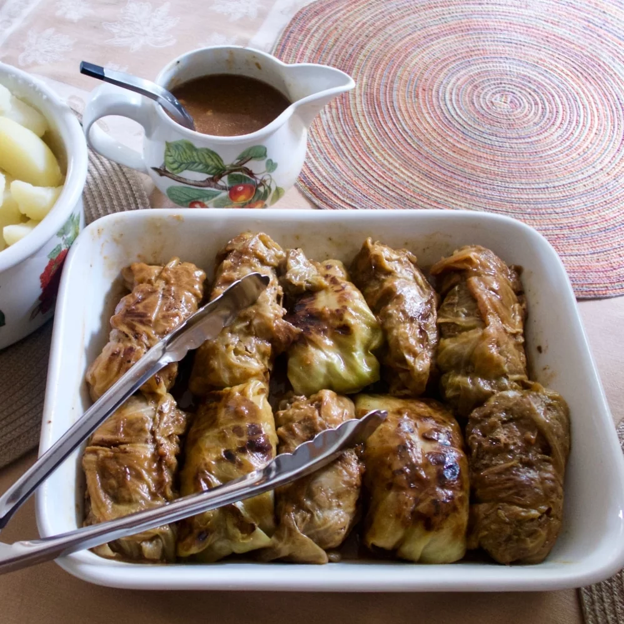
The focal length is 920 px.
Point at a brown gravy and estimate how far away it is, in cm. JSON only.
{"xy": [230, 104], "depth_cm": 66.0}
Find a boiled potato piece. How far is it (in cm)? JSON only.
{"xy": [34, 198], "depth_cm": 58.9}
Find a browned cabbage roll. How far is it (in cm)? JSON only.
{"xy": [224, 461], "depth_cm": 54.1}
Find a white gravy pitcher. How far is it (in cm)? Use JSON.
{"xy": [212, 154], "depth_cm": 62.0}
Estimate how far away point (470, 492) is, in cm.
55.2
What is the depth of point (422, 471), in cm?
53.7
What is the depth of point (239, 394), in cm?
56.2
